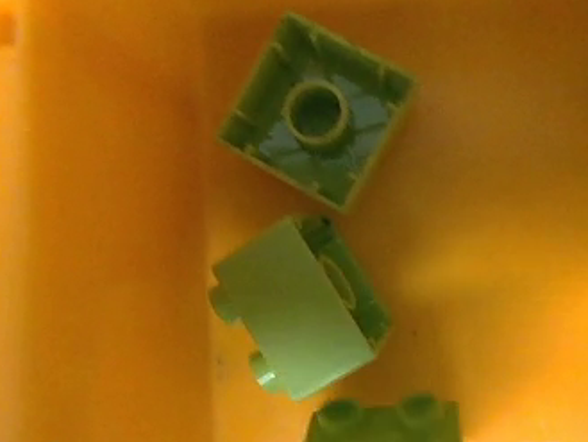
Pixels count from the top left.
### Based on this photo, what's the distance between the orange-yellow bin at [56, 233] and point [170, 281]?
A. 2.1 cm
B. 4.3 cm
B.

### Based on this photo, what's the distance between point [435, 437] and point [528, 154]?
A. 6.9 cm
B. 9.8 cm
A.

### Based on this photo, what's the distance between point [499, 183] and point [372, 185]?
2.9 cm

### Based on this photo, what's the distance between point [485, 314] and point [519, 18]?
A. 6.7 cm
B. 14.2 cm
A.

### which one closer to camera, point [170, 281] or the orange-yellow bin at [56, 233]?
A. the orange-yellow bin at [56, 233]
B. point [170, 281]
A.

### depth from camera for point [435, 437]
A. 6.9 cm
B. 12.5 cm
B.

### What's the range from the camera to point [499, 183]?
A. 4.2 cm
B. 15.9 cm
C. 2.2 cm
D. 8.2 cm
B.

